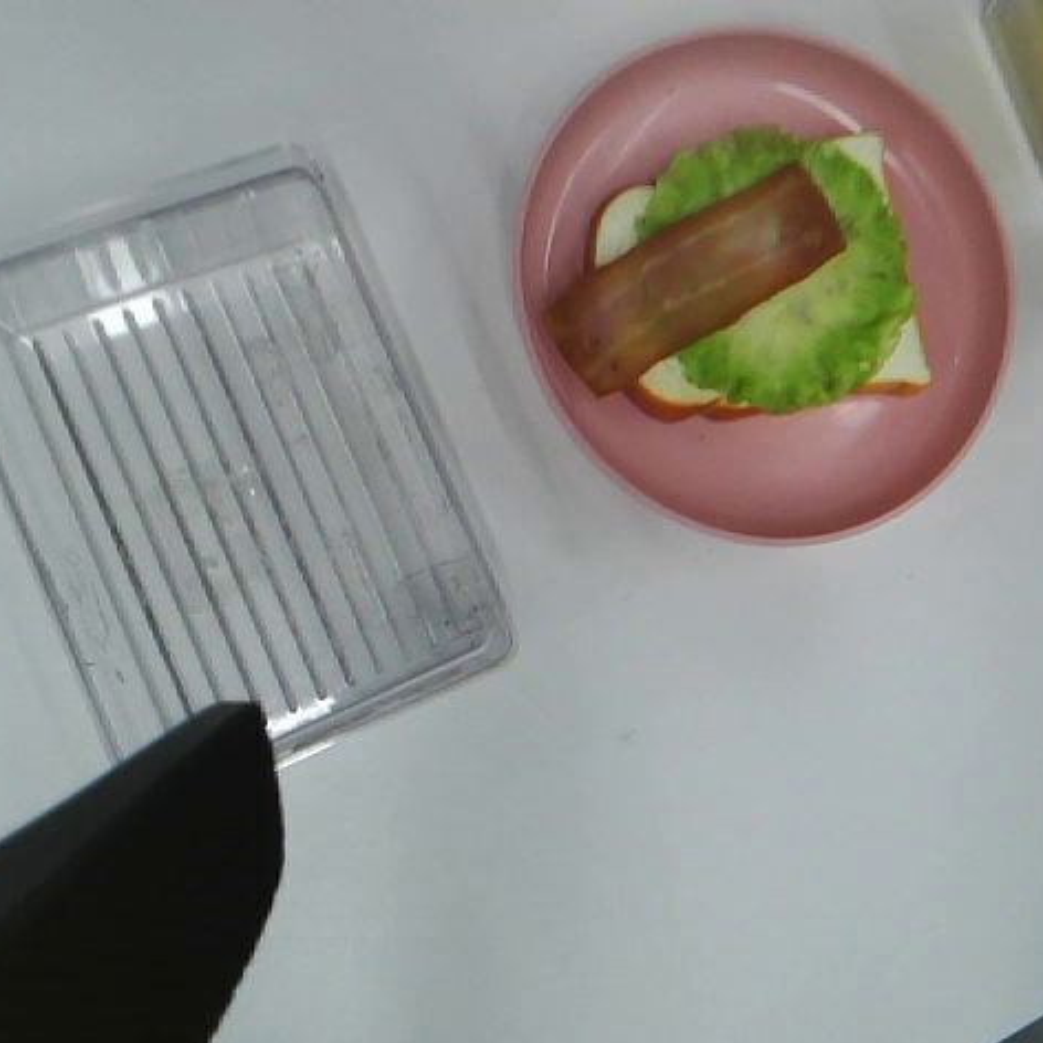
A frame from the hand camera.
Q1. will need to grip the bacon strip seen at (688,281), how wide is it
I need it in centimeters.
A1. Approximately 4.3 centimeters

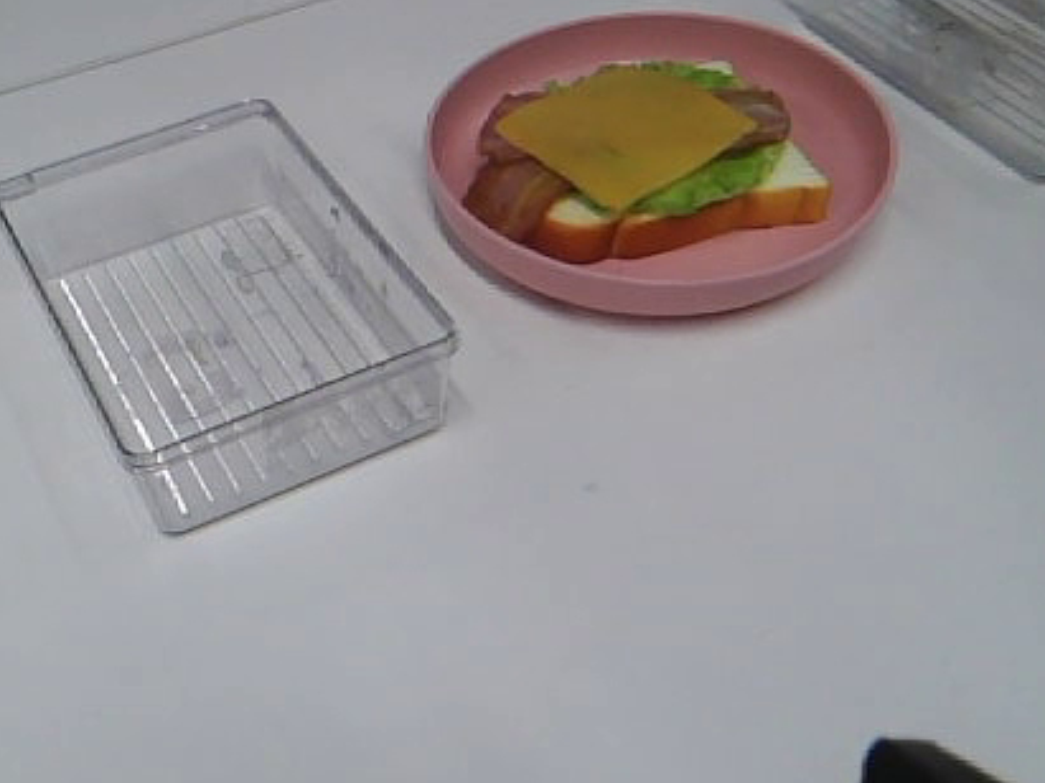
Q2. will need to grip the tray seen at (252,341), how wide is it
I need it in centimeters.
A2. Approximately 13.8 centimeters

